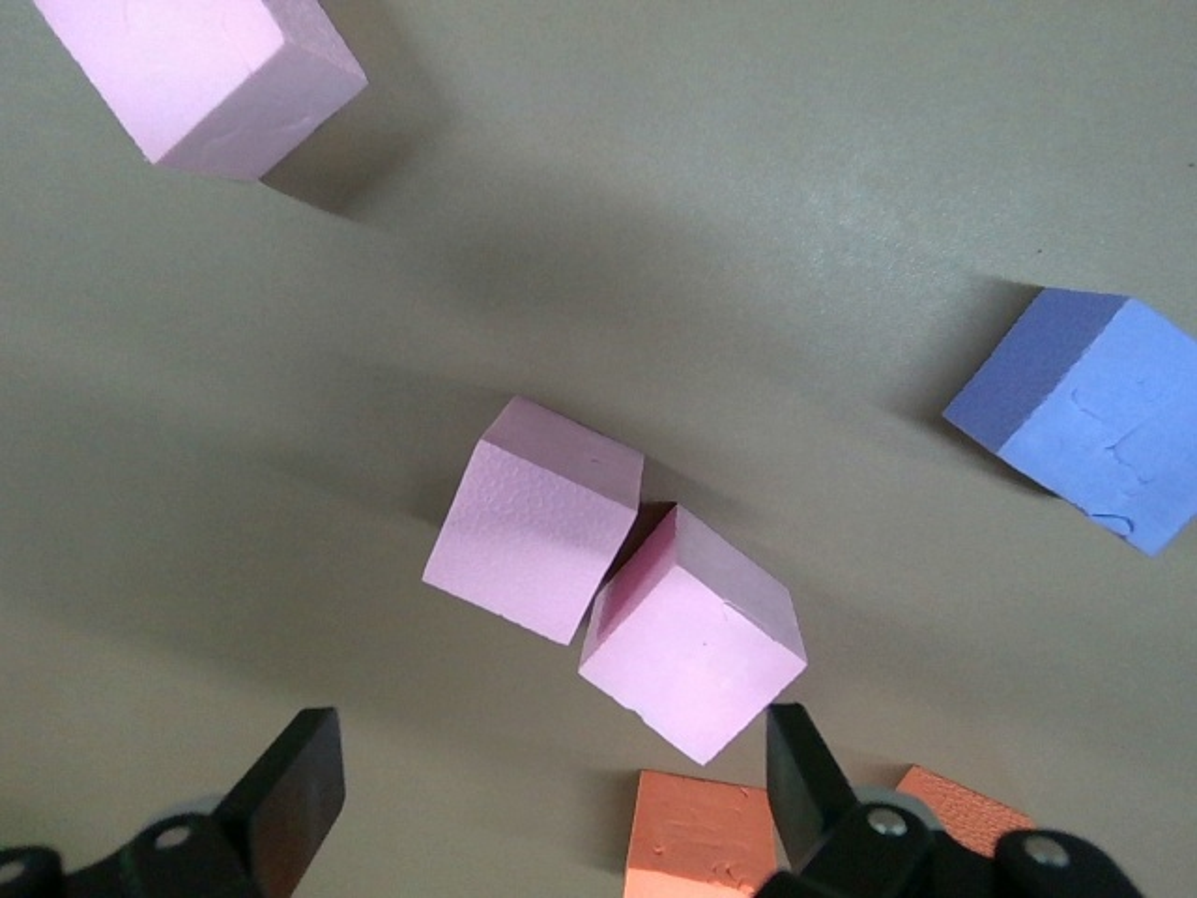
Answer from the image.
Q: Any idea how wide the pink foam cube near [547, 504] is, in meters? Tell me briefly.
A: The span of the pink foam cube near [547, 504] from edge to edge is 0.058 meters.
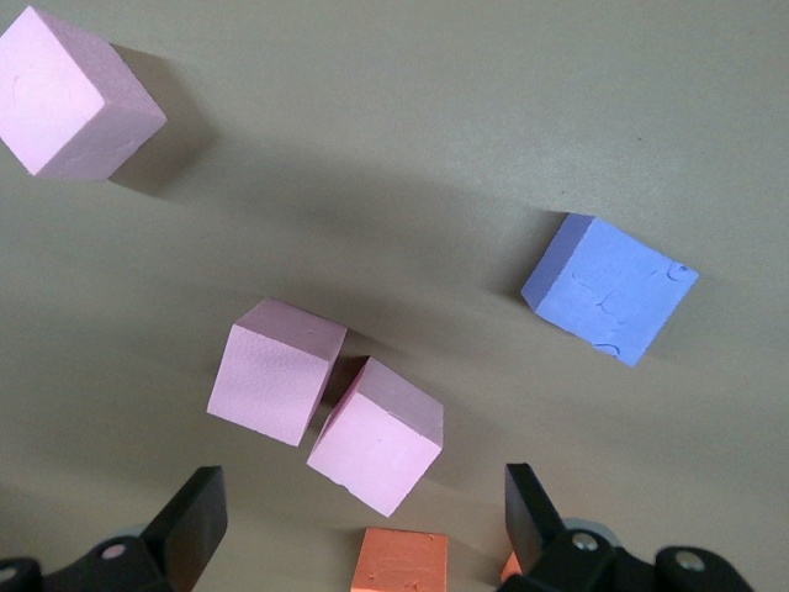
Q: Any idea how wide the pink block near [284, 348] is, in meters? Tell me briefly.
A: The span of the pink block near [284, 348] from edge to edge is 0.060 meters.
